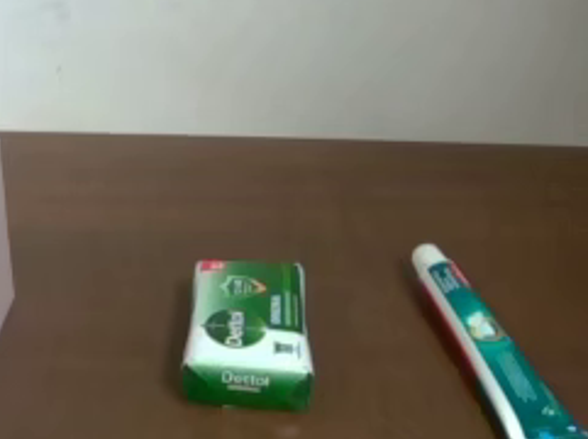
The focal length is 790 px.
From the viewpoint of this photo, the soap box seen at (245, 354) is 347 mm away.
Side to side, the width of the soap box seen at (245, 354) is about 53 mm.
